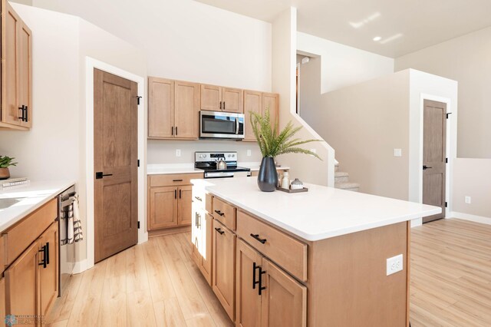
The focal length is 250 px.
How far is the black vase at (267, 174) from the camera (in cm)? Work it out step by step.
Endpoints: (267, 156), (267, 192)
Real size ≈ 25.7 cm
Size in pixels = 192 - 156 = 36 px
Distance = focal length × real size / size in pixels = 250 × 25.7 / 36 = 178.5 cm
